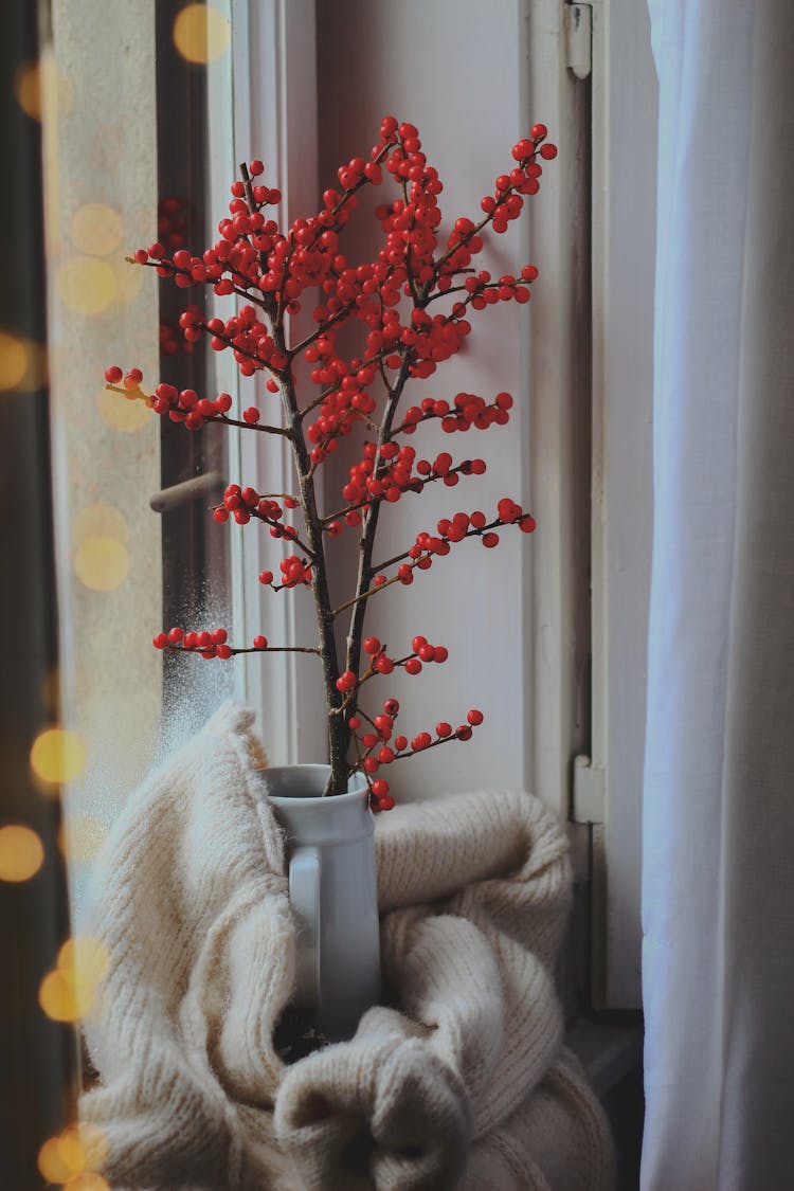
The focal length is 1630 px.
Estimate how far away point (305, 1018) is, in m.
1.175
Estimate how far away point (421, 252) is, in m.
1.272
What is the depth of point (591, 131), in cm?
140.9
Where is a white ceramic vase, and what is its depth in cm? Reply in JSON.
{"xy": [330, 894], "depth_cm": 118.4}
